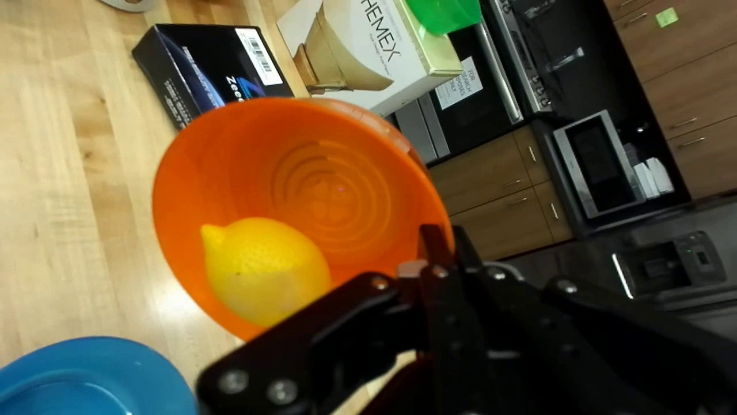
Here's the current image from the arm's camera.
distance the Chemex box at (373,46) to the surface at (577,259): 219.3cm
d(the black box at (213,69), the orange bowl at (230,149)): 25.7cm
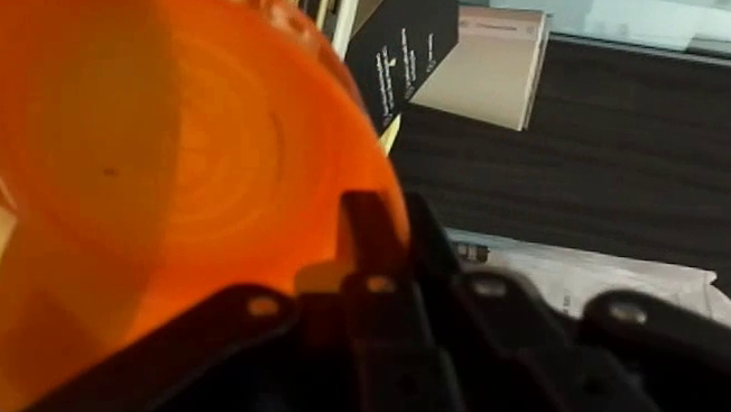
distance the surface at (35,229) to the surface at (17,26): 5.6cm
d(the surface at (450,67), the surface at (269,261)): 52.1cm
